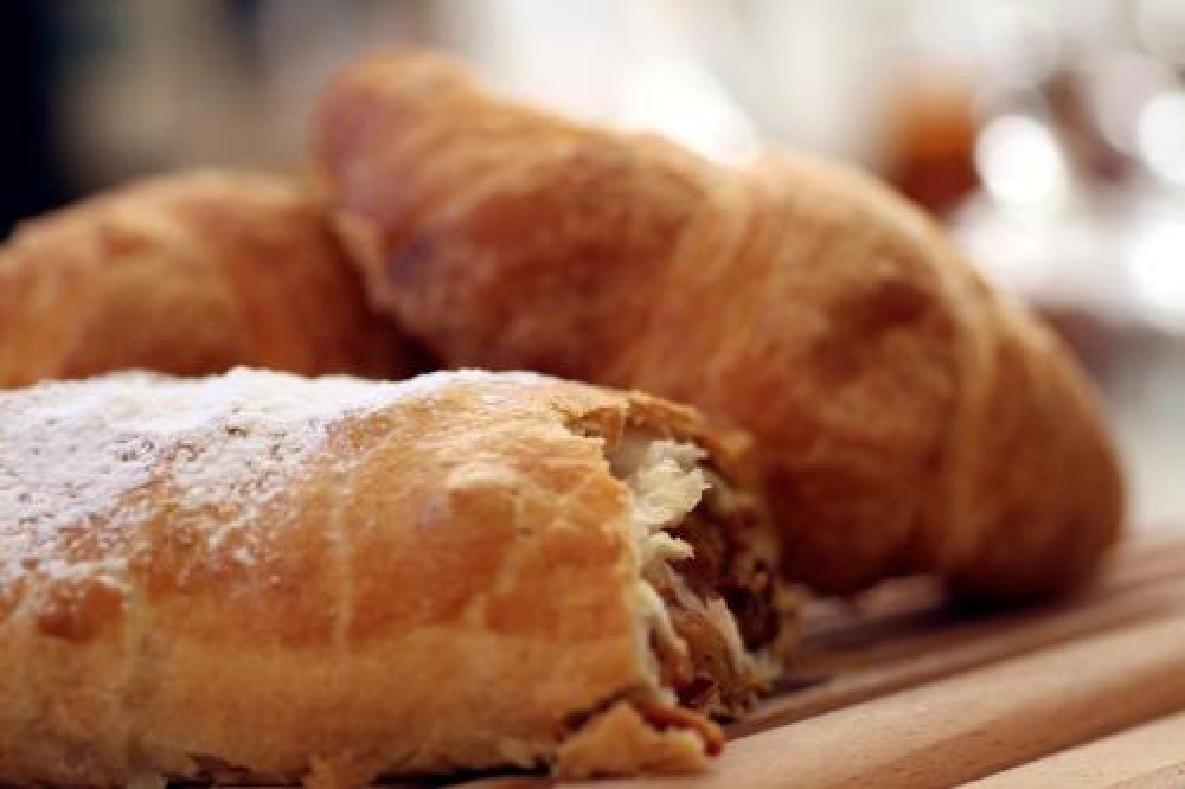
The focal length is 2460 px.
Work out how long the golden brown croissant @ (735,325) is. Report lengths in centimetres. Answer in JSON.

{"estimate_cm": 13.0}

